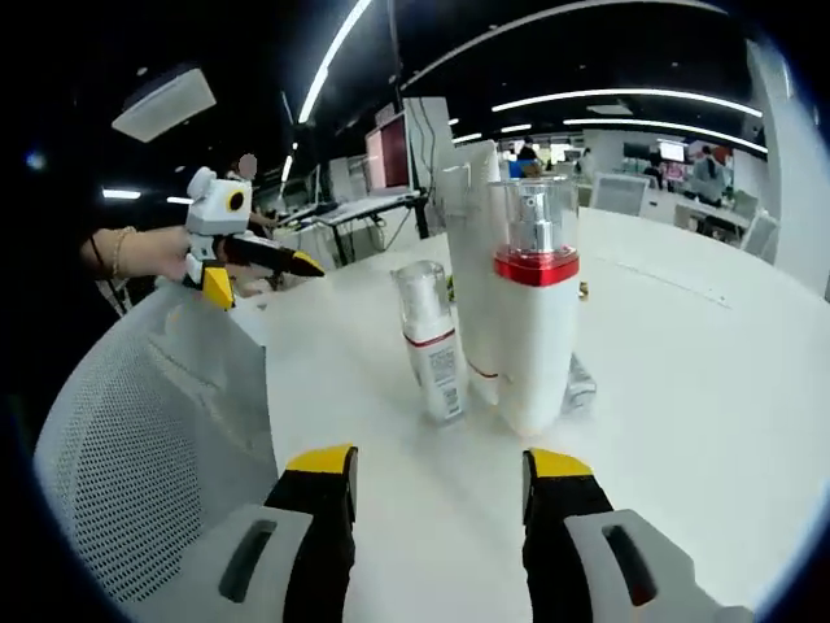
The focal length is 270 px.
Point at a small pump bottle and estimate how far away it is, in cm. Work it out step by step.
Location: (431, 340)
Edges: (406, 346), (457, 336)
Span in the image = sqrt((457 - 406)^2 + (346 - 336)^2) = 52 px
Physical span: about 3.2 cm
Depth = focal length * physical span / span in the image = 270 * 3.2 / 52 = 16.6 cm
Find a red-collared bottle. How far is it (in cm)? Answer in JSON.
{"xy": [537, 318], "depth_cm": 12.7}
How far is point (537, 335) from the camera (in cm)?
13.2
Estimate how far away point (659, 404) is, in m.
0.165
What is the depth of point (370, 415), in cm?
22.4
